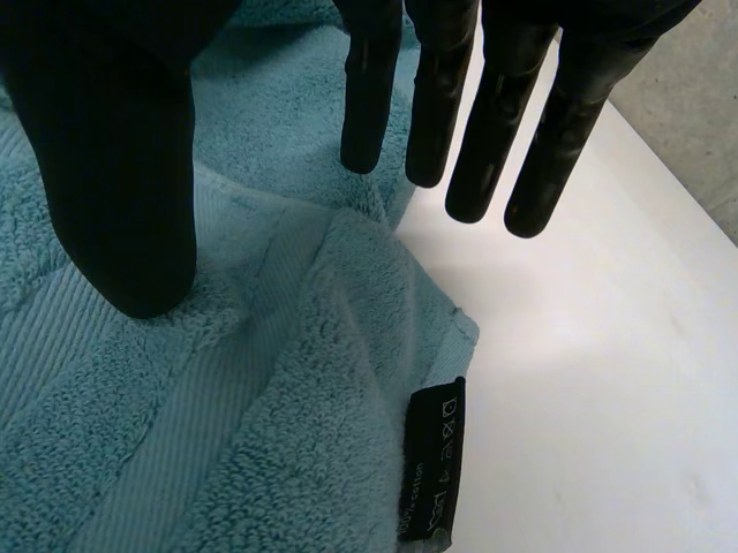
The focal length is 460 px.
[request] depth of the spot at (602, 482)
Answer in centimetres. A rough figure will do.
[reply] 18
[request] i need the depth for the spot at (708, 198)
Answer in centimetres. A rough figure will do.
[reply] 50
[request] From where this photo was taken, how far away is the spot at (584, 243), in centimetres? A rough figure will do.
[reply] 29
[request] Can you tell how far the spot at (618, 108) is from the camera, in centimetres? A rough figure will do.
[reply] 57
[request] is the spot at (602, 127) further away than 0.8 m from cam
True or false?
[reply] False.
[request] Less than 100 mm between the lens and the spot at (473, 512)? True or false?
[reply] False.
